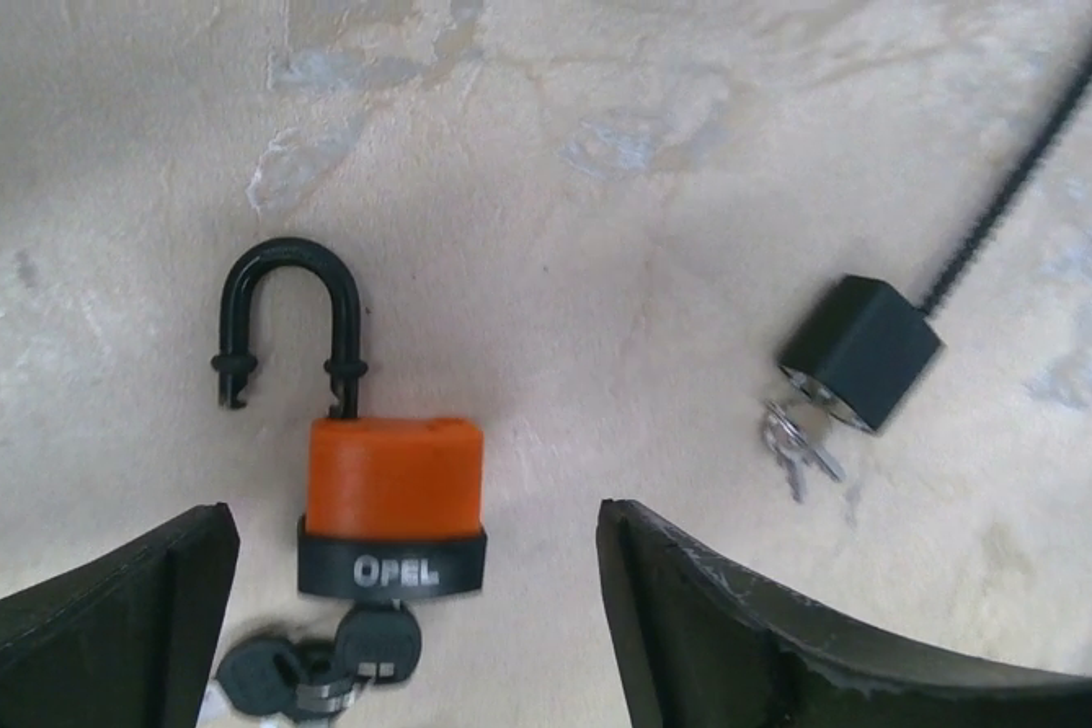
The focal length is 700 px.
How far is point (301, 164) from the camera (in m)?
0.16
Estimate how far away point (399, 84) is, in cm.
16.0
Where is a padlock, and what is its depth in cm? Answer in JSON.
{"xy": [390, 529], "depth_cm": 16.2}
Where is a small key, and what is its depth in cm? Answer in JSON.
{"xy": [381, 632], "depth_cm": 17.8}
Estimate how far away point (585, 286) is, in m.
0.18
